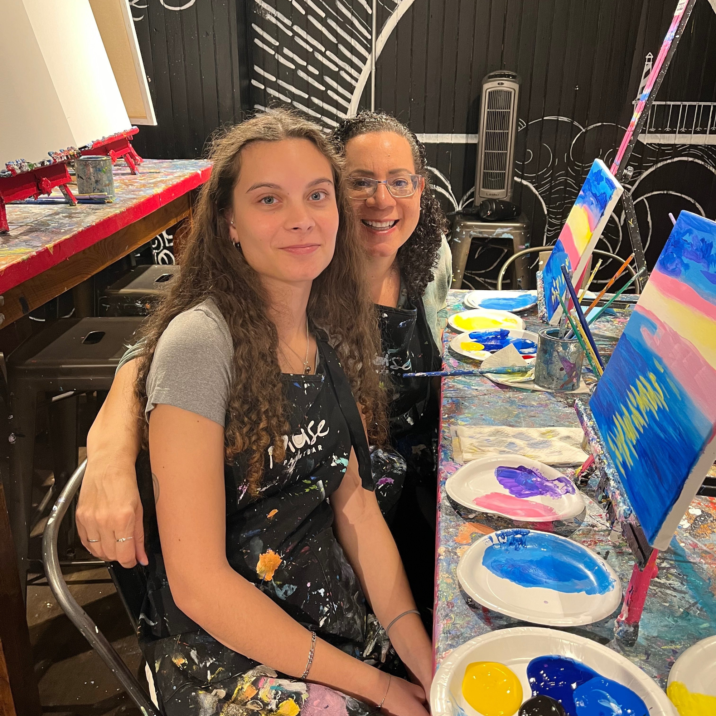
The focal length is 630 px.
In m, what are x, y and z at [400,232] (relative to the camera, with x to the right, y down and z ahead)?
(0.12, -0.36, 1.81)

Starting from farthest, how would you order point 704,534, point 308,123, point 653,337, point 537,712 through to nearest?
point 308,123 → point 704,534 → point 653,337 → point 537,712

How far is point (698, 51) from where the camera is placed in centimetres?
398

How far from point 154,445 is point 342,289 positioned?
572 mm

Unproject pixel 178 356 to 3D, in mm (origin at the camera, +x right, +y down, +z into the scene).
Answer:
(-301, -2, 1061)

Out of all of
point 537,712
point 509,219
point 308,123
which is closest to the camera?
point 537,712

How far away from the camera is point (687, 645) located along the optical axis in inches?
33.2

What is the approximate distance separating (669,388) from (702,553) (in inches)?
15.3

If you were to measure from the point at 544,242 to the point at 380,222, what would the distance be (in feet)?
10.2

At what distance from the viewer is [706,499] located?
3.82 feet

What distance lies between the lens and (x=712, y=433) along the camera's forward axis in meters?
0.69

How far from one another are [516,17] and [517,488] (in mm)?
3835

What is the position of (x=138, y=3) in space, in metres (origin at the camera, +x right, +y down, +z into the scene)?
(-1.42, -2.30, 4.10)

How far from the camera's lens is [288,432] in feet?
3.87

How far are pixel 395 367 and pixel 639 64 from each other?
339 cm

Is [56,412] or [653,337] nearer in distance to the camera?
[653,337]

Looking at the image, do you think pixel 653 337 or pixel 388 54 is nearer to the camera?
pixel 653 337

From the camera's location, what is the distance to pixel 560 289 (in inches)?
73.0

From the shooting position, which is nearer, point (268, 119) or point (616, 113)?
point (268, 119)

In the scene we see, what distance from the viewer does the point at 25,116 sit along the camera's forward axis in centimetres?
204

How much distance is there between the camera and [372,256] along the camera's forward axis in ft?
5.92

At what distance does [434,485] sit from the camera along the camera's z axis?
180cm

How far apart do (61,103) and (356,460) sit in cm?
183
